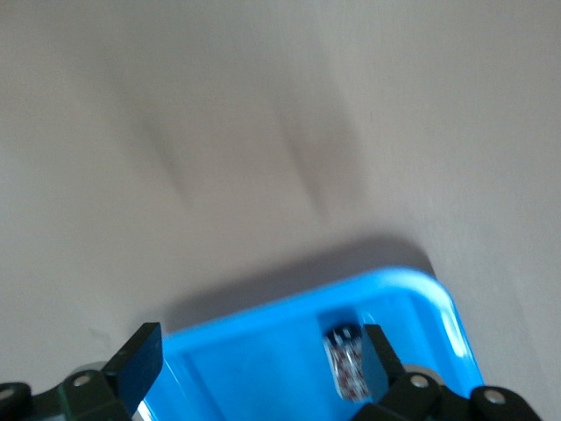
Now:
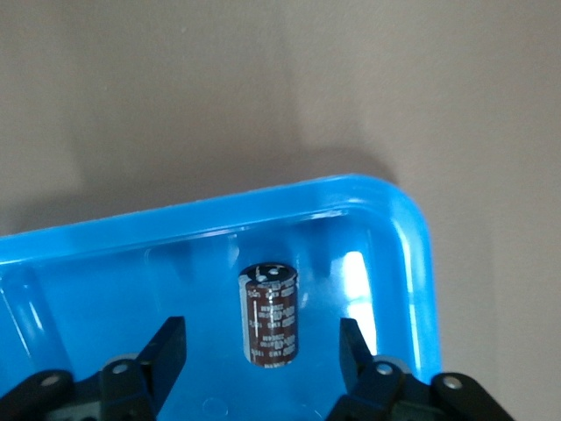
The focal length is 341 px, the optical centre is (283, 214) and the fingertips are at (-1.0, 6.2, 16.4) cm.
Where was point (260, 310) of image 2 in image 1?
[341, 362]
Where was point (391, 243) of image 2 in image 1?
[427, 307]
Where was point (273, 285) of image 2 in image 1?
[346, 343]
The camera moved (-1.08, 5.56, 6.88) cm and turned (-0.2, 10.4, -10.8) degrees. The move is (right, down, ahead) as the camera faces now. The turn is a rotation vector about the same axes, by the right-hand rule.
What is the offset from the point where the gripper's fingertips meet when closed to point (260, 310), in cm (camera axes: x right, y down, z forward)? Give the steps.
Match in image 1: (341, 362)
Lens distortion: small
Corrected for the turn = (341, 362) rotated by (0.2, -10.4, 10.8) degrees = (251, 362)
Parallax in y = 362 - 310 = 52 px
Pixels from centre = 362 - 214 = 148 px
Depth = (focal length * move down - pixels from centre * move ahead) / parallax = (341 * 5.56 - 148 * 6.88) / 52 = (1895.96 - 1018.24) / 52 = 877.72 / 52 = 16.9 cm
Right of the camera = (x - centre x) * depth / focal length = (260 - 283) * 16.9 / 341 = -1.1 cm
Down from the camera = (y - centre y) * depth / focal length = (310 - 214) * 16.9 / 341 = 4.8 cm
Offset = (right, down, depth) - fingertips = (-1.1, 4.8, 16.9) - (-1.0, 6.2, 16.4) = (-0.1, -1.4, 0.5) cm
Between the fingers? maybe
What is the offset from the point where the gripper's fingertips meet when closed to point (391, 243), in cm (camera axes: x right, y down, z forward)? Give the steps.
Match in image 1: (427, 307)
Lens distortion: small
Corrected for the turn = (427, 307) rotated by (0.2, -10.4, 10.8) degrees = (340, 319)
Parallax in y = 319 - 243 = 76 px
Pixels from centre = 319 - 214 = 105 px
Depth = (focal length * move down - pixels from centre * move ahead) / parallax = (341 * 5.56 - 105 * 6.88) / 76 = (1895.96 - 722.4) / 76 = 1173.56 / 76 = 15.4 cm
Right of the camera = (x - centre x) * depth / focal length = (391 - 283) * 15.4 / 341 = 4.9 cm
Down from the camera = (y - centre y) * depth / focal length = (243 - 214) * 15.4 / 341 = 1.3 cm
Offset = (right, down, depth) - fingertips = (4.9, 1.3, 15.4) - (-1.0, 6.2, 16.4) = (5.9, -4.9, -1.0) cm
Between the fingers? no
